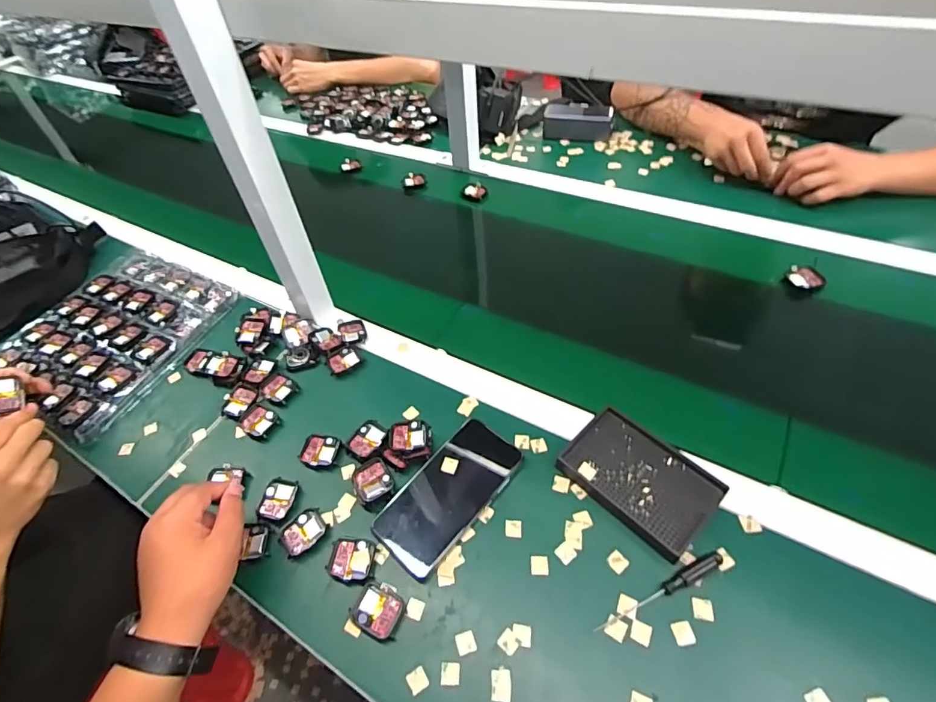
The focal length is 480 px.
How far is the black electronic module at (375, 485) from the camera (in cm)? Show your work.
Edge pixels: (354, 491), (392, 471)
Physical span across the line of sight ≈ 4.6 cm
Span in the image = √((392 − 354)² + (491 − 471)²) = 43 px
Depth = focal length × physical span / span in the image = 480 × 4.6 / 43 = 51.3 cm
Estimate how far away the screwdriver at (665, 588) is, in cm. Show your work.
Edge pixels: (594, 631), (722, 555)
Physical span across the line of sight ≈ 13.0 cm
Span in the image = √((722 − 594)² + (631 − 555)²) = 149 px
Depth = focal length × physical span / span in the image = 480 × 13.0 / 149 = 41.9 cm
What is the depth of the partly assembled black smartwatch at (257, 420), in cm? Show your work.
Edge pixels: (271, 408), (246, 435)
Physical span across the line of sight ≈ 4.5 cm
Span in the image = √((271 − 246)² + (435 − 408)²) = 37 px
Depth = focal length × physical span / span in the image = 480 × 4.5 / 37 = 58.4 cm
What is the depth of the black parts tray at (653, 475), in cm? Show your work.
Edge pixels: (578, 432), (701, 528)
Physical span across the line of sight ≈ 15.8 cm
Span in the image = √((701 − 578)² + (528 − 432)²) = 156 px
Depth = focal length × physical span / span in the image = 480 × 15.8 / 156 = 48.6 cm
